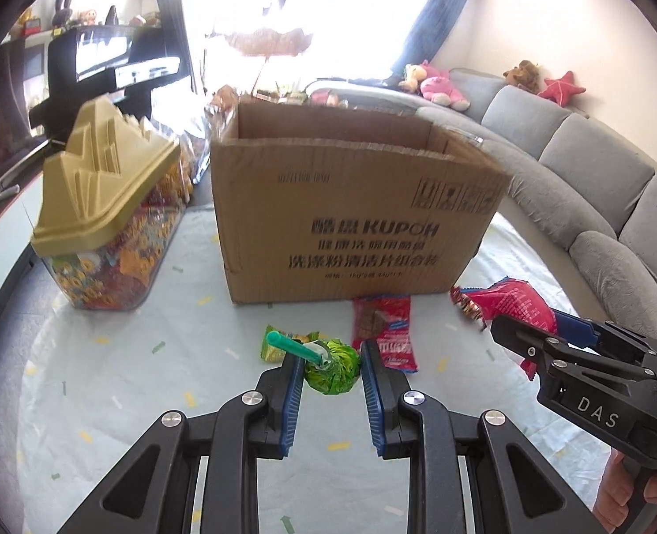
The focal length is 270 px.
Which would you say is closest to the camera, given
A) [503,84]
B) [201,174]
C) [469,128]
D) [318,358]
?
[318,358]

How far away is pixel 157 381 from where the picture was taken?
172 mm

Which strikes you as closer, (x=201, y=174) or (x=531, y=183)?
(x=201, y=174)

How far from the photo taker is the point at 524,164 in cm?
83.8

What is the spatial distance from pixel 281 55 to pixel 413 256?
46.0 centimetres

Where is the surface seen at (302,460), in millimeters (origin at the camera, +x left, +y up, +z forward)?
(18, -130, 149)

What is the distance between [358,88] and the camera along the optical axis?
5.097ft

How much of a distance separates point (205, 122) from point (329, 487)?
1.996 feet

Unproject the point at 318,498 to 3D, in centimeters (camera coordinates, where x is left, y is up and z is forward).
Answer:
(0.7, -15.1, 13.0)

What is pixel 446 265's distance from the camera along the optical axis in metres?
0.243

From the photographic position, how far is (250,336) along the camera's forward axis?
21.8 cm

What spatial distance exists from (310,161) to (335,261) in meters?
0.088

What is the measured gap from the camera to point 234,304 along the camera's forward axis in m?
0.239

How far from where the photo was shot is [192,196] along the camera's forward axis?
14.90 inches

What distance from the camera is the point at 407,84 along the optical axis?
1.880 meters

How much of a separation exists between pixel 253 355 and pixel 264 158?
149 mm

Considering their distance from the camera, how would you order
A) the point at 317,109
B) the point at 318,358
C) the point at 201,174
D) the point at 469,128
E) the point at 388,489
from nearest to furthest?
the point at 318,358, the point at 388,489, the point at 317,109, the point at 201,174, the point at 469,128

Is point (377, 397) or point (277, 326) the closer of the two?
point (377, 397)

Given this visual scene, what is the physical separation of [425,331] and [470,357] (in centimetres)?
5.2

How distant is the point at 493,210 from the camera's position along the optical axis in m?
0.201

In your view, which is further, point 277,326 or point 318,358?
point 277,326

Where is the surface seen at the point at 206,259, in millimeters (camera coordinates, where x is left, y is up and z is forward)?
(134, 9, 276)

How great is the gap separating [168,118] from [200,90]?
85.97 inches
